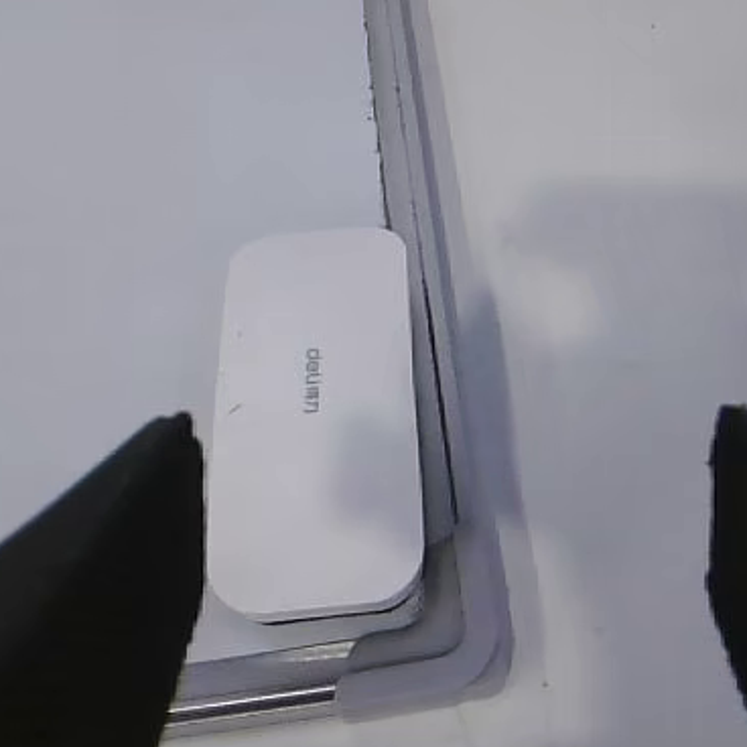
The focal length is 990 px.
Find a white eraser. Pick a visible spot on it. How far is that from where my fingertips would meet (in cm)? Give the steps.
Where the fingertips would meet: at (452, 474), depth ≈ 12.1 cm
White eraser: at (313, 419), depth ≈ 29.8 cm
Forward = object depth − fingertip depth = 29.8 − 12.1 = 17.7 cm
Right of the fingertips ≈ -4.3 cm
Down from the fingertips ≈ 2.1 cm
Total distance = √(forward² + right² + down²) = √(17.7² + (-4.3)² + 2.1²) = 18.3 cm
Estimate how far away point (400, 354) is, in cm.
31.1
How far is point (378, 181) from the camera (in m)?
0.392
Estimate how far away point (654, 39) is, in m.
0.445
